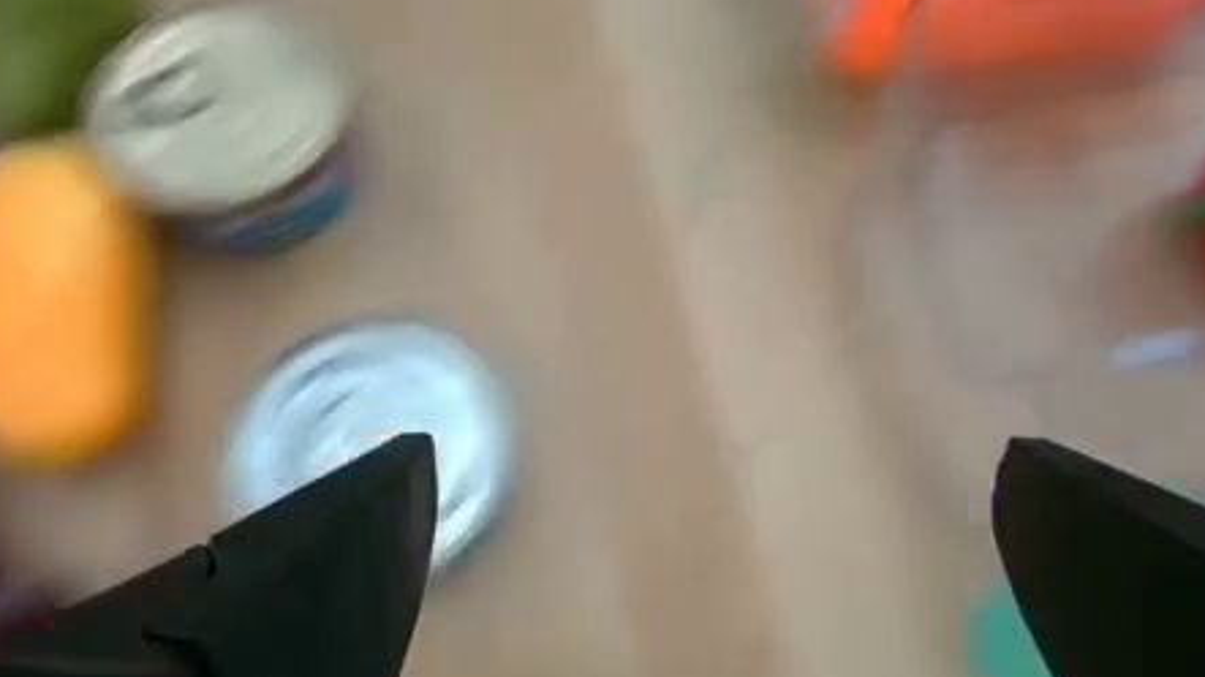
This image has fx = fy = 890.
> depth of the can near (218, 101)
298 mm.
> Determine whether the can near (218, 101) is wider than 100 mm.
No.
